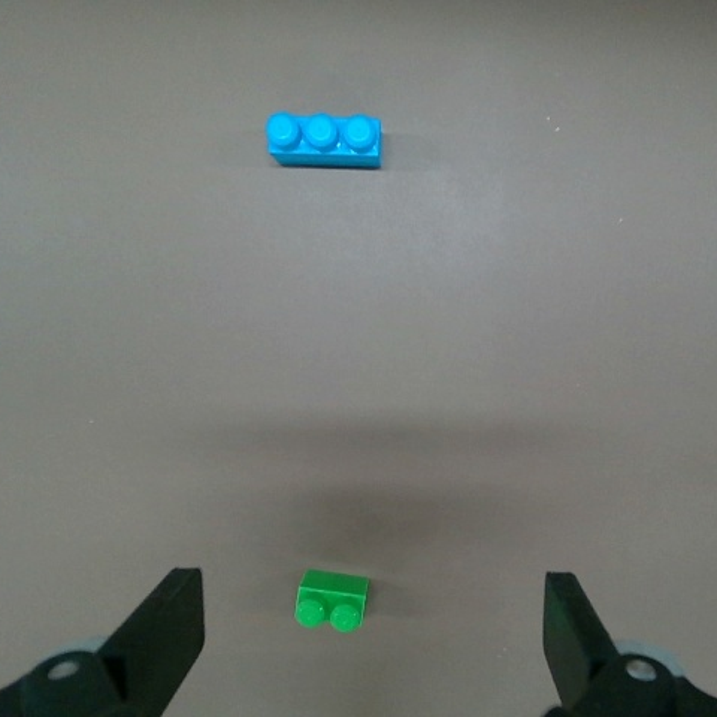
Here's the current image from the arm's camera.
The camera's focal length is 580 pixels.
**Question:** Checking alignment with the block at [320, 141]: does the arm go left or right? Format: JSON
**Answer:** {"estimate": "left"}

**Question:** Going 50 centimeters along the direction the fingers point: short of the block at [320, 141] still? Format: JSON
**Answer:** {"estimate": false}

